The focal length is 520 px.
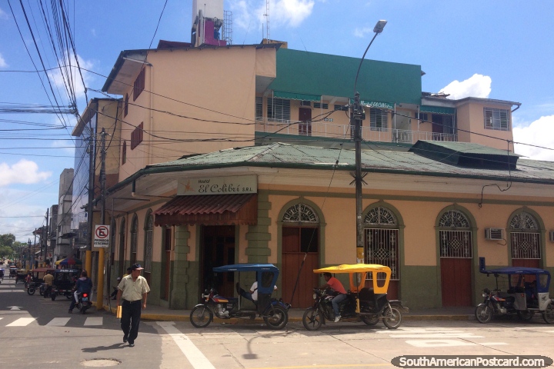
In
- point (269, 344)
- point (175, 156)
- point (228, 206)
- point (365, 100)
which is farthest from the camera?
point (365, 100)

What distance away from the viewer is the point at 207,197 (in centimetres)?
1727

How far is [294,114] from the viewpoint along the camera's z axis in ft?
110

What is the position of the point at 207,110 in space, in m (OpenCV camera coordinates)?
(-3.70, -3.94, 27.75)

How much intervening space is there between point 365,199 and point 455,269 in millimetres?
4375

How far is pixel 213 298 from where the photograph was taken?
44.8 ft

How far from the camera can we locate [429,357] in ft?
31.0

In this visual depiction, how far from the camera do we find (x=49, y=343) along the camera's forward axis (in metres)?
10.9

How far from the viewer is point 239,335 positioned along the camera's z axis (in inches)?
488

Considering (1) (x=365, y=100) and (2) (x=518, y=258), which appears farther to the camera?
(1) (x=365, y=100)

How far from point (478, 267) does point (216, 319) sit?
32.7 ft

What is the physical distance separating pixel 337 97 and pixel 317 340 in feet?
79.0

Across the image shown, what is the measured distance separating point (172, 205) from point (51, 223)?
6770 centimetres

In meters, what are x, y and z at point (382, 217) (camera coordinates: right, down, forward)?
(3.65, 1.14, 18.14)

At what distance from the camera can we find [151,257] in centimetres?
2073

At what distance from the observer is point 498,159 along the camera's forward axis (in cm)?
2098

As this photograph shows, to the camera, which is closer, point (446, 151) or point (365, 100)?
point (446, 151)

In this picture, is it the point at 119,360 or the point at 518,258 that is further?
the point at 518,258

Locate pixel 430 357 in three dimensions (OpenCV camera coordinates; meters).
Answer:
(2.76, 3.12, 9.38)

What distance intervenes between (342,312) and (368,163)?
20.6ft

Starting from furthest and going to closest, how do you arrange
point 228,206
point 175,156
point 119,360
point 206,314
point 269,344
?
point 175,156 > point 228,206 > point 206,314 > point 269,344 > point 119,360

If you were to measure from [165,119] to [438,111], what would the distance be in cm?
2040

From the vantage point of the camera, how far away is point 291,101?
33.5m
